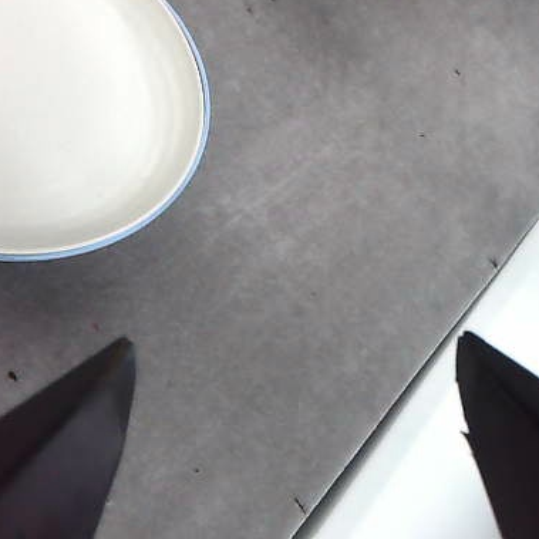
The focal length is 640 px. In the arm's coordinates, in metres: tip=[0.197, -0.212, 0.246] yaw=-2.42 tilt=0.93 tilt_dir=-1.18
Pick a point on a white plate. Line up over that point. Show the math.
White plate: at (23, 90)
Going straight down, the gripper lands at: (111, 474)
Gap right in the picture ≈ -0.071 m
Gap up in the picture ≈ 0.157 m
Picture right, in the arm's axes = (cos(yaw), sin(yaw)) = (cos(-2.42), sin(-2.42)) = (-0.751, -0.661)
Picture up, in the arm's axes = (-sin(yaw), cos(yaw)) = (0.661, -0.751)
Move = gap right × picture right + gap up × picture up = -0.071 × (-0.751, -0.661) + 0.157 × (0.661, -0.751) = (0.157, -0.071) m
Goal = tip + move = (0.197, -0.212) + (0.157, -0.071) = (0.354, -0.283) m
Length of the move = √(0.157² + (-0.071)²) = 0.172 m
Already lined up (within 0.02 m)? 0.172 ≥ 0.02, so no
